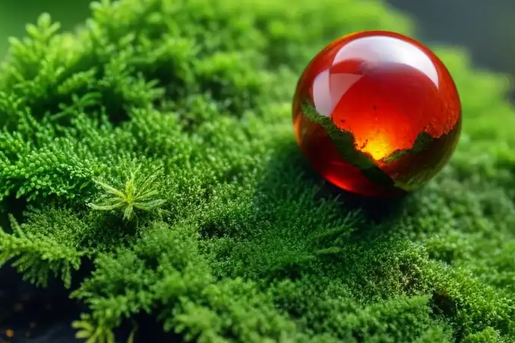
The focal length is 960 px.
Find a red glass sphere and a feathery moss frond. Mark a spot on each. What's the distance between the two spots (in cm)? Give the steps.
Red glass sphere: pixel (376, 113), depth ≈ 9.2 cm
Feathery moss frond: pixel (23, 251), depth ≈ 8.8 cm
Offset across the image ≈ 3.5 cm
Depth offset = 9.2 - 8.8 = 0.4 cm
Distance = √(offset across the image² + depth offset²) = √(3.5² + 0.4²) = 3.5 cm
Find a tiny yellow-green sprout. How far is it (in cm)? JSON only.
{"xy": [127, 196], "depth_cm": 9.0}
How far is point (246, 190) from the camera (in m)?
0.096
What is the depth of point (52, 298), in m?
0.095
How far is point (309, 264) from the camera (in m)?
0.090
